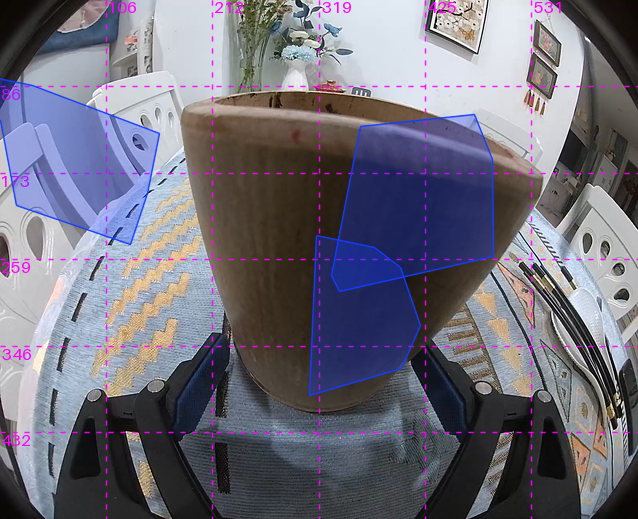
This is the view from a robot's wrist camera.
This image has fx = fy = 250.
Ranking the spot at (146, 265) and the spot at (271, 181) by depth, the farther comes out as the spot at (146, 265).
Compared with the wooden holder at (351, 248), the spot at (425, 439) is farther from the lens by 6.3 cm.
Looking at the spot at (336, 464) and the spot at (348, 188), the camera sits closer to the spot at (348, 188).
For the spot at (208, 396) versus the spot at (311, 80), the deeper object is the spot at (311, 80).
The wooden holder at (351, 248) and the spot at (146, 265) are 19.3 cm apart.
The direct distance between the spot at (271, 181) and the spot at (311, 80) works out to 97.0 cm.
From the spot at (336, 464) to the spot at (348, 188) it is 12.9 cm.
